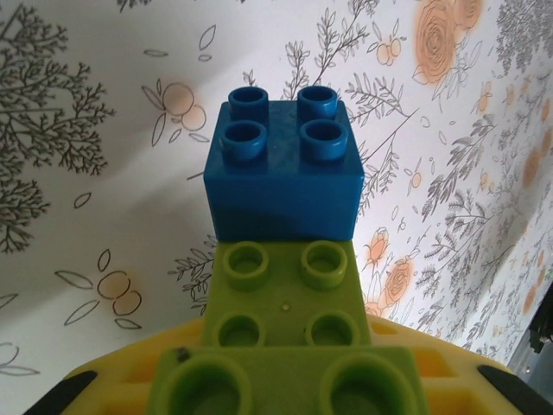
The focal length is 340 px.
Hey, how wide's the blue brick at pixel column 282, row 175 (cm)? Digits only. 3.1
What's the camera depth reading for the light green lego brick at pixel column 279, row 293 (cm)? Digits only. 6.8
